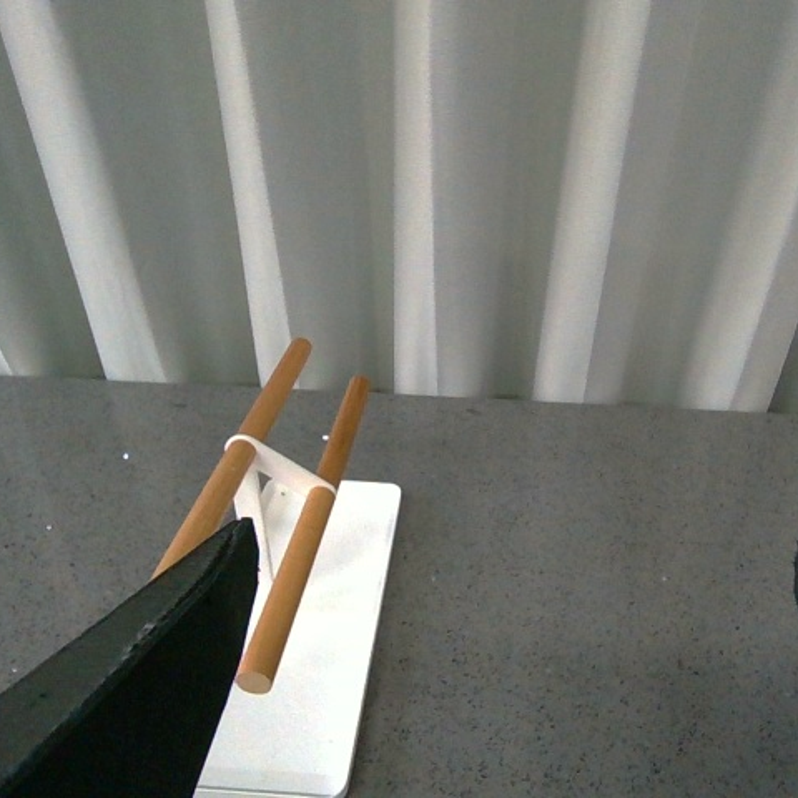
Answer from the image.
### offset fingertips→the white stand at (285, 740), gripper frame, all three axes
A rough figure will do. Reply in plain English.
Looks like 0.11 m left, 0.27 m down and 0.14 m forward.

